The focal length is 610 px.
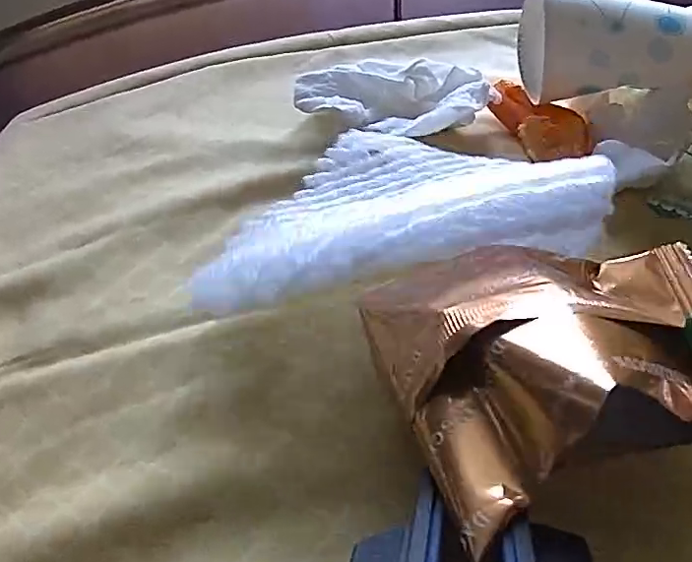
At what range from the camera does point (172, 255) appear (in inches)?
8.34

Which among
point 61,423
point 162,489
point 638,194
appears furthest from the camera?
point 638,194

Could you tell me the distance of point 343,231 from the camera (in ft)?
0.550

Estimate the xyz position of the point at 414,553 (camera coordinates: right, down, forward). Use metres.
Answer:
(0.010, 0.043, 0.089)

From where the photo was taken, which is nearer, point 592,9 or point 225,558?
point 225,558

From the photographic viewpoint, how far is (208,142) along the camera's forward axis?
0.280 m

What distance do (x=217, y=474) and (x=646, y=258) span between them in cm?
11.6

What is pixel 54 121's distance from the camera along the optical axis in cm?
33.9

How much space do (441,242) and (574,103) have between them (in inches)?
5.17

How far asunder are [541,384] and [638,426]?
0.070ft

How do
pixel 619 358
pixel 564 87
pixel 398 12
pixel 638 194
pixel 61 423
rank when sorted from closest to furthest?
1. pixel 619 358
2. pixel 61 423
3. pixel 638 194
4. pixel 564 87
5. pixel 398 12

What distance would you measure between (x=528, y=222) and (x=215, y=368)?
0.316 feet

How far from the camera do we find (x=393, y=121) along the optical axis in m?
0.251

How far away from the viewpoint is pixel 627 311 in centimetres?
11.6

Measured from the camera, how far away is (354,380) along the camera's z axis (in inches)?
6.24

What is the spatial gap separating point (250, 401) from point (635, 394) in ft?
0.320

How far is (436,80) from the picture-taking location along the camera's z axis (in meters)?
0.261

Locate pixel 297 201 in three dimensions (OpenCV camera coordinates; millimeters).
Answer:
(-17, -27, 206)

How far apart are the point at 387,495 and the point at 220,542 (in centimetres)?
4.0

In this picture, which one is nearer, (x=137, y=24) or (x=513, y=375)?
(x=513, y=375)

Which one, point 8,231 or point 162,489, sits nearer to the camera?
point 162,489

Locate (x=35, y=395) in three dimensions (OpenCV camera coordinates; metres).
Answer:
(-0.096, 0.032, 0.166)

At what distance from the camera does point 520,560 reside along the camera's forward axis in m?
0.083
